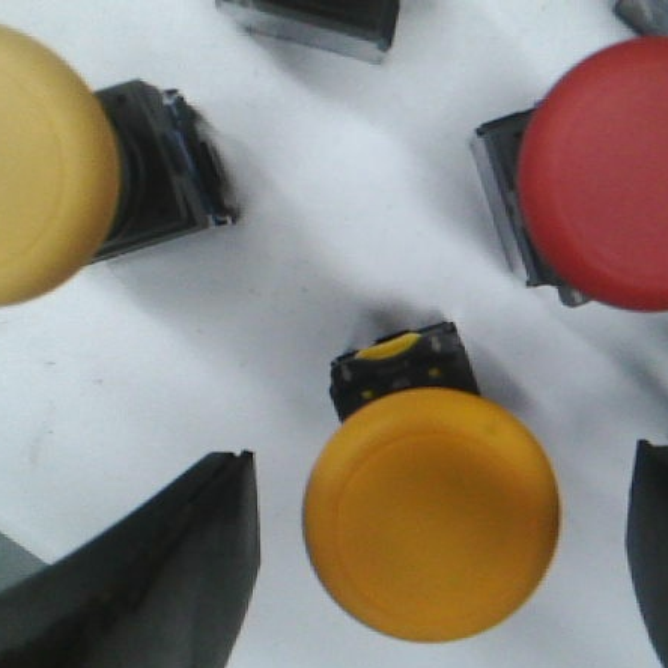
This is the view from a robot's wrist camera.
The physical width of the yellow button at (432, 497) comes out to 3.8 cm.
